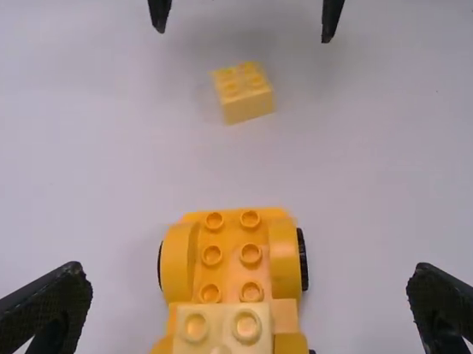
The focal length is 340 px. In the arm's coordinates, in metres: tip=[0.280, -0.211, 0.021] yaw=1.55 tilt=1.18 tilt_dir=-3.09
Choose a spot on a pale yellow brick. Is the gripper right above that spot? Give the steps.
Pale yellow brick: pixel (222, 332)
Spot straight below the gripper: (257, 306)
Gap right in the image ≈ -0.011 m
Gap up in the image ≈ -0.007 m
Image right, in the arm's axes = (cos(yaw), sin(yaw)) = (cos(1.55), sin(1.55)) = (0.021, 1.000)
Image up, in the arm's axes = (-sin(yaw), cos(yaw)) = (-1.000, 0.021)
Move = gap right × image right + gap up × image up = -0.011 × (0.021, 1.000) + (-0.007) × (-1.000, 0.021) = (0.007, -0.011) m
New position = tip + move = (0.280, -0.211) + (0.007, -0.011) = (0.287, -0.222) m
Length of the move = √(0.007² + (-0.011)²) = 0.013 m
Lined up (within 0.02 m)? 0.013 < 0.02, so yes
